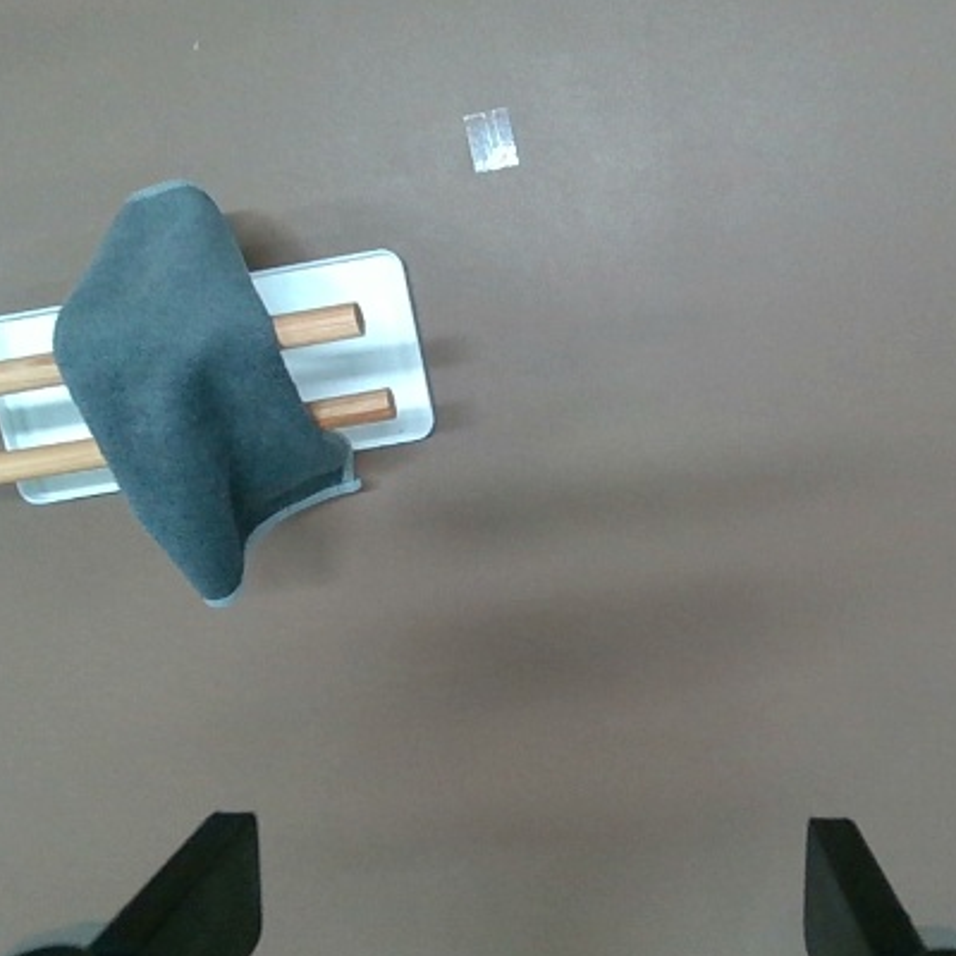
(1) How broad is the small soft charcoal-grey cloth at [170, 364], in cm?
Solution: About 8.3cm.
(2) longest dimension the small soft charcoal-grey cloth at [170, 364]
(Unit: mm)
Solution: around 156mm
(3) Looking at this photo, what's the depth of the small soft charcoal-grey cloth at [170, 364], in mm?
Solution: Close to 375mm.
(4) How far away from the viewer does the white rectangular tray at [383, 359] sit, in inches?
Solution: 20.3in.
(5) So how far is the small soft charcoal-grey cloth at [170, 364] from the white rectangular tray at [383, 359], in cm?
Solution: Close to 15.2cm.
